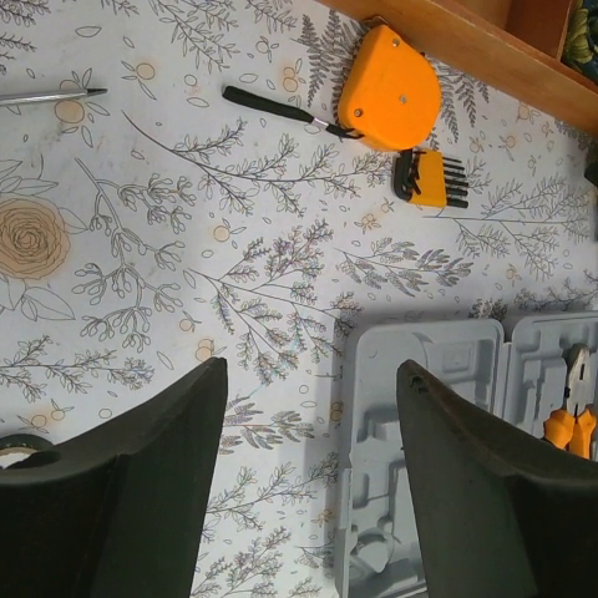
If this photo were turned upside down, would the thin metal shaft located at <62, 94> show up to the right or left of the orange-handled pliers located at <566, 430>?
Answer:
right
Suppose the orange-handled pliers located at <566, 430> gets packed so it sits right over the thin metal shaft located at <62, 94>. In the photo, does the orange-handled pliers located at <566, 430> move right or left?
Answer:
left
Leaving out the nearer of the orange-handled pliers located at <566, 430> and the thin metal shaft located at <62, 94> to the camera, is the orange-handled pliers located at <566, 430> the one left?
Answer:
yes
